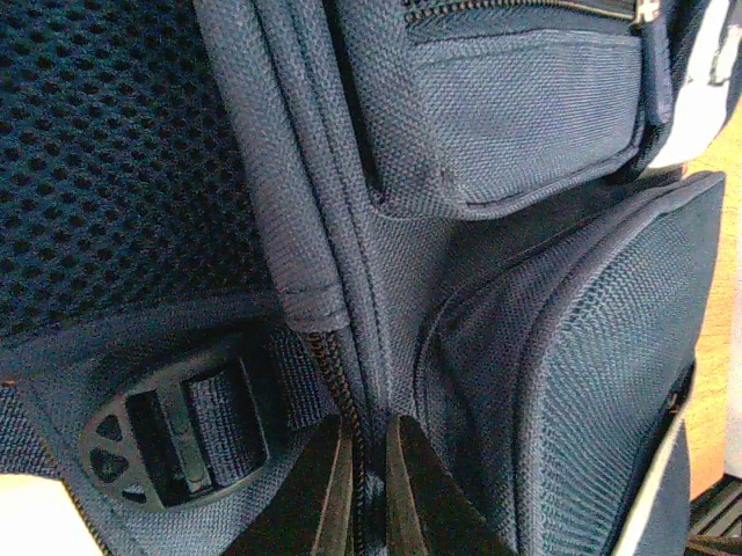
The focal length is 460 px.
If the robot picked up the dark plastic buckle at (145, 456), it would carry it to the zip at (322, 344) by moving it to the right in the frame.
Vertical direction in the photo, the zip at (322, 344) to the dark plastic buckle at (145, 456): down.
